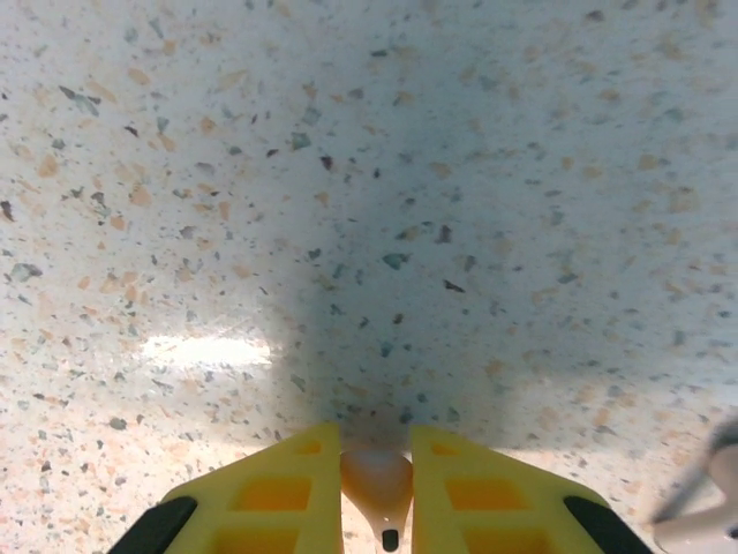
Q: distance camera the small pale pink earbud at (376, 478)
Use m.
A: around 0.089 metres
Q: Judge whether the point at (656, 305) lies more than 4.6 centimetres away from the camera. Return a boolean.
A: true
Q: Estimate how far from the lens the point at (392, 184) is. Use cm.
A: around 7.8 centimetres
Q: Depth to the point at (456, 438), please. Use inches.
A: around 3.3 inches
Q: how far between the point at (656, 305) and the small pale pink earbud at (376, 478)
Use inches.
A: around 2.5 inches
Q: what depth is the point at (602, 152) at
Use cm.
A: around 7.5 centimetres
